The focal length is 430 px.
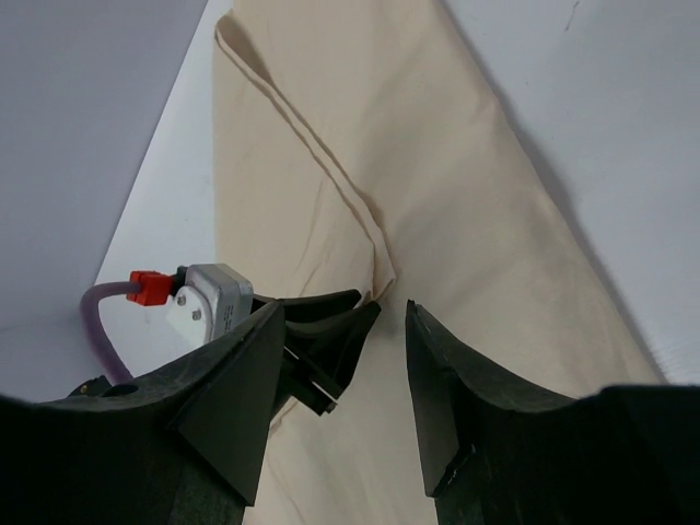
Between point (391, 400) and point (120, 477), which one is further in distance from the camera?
point (391, 400)

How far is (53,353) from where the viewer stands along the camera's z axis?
0.91m

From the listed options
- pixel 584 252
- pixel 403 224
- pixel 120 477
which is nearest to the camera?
pixel 120 477

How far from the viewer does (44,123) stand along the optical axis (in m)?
0.54

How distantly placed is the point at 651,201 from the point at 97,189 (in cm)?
73.6

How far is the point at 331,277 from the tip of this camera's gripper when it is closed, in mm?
304

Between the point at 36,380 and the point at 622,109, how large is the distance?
1.07m

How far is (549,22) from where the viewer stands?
0.947ft

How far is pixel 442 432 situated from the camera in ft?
0.28

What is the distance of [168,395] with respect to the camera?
0.07m

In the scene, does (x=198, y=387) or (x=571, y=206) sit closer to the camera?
(x=198, y=387)

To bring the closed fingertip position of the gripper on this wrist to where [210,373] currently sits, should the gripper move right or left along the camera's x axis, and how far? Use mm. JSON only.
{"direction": "left", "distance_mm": 25}

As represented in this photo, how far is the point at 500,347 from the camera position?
0.34m

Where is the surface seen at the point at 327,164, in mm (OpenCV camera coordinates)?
(-32, -96, 434)

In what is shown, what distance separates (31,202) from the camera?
632 mm

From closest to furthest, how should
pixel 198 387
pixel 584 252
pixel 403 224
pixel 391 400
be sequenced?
pixel 198 387
pixel 584 252
pixel 403 224
pixel 391 400

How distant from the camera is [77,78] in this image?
1.682ft

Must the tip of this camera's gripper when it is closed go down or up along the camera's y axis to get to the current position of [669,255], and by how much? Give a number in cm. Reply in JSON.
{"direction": "up", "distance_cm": 2.2}

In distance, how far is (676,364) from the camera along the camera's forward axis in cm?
27.1

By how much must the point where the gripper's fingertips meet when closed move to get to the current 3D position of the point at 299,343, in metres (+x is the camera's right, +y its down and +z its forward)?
(-0.036, 0.040, 0.152)

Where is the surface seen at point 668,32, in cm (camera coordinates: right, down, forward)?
(18.2, -13.4, 25.0)

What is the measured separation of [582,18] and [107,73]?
0.53m

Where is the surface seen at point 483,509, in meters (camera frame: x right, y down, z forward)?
(0.020, 0.040, 0.068)

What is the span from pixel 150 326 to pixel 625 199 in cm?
74.0

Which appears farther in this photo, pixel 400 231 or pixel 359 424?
pixel 359 424

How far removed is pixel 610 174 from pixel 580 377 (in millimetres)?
145

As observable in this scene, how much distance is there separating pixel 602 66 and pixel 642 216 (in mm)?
100
